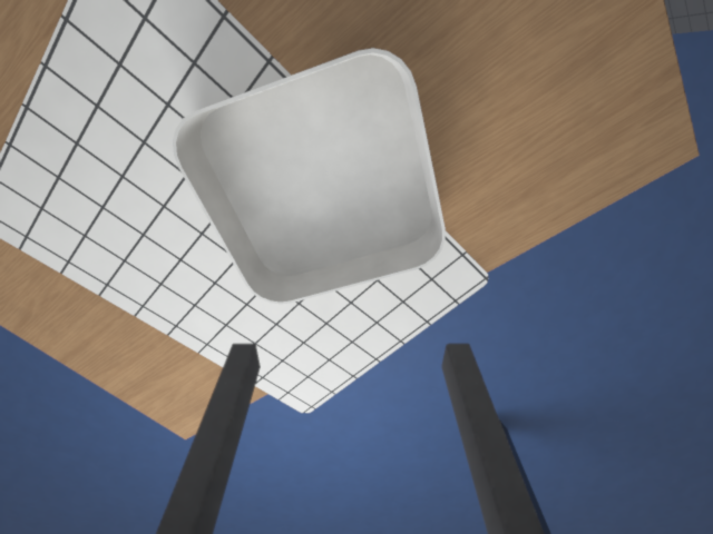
The depth of the bin seen at (318,178) is 0.33 meters.
Pixel (507,107) has a depth from the camera of 0.30 meters.
Along the camera's viewing axis, pixel (164,179) is 0.33 meters out.
Comparing pixel (421,491) with pixel (91,428), the nearer to the camera is pixel (91,428).
Pixel (81,477) is at a depth of 1.66 meters.
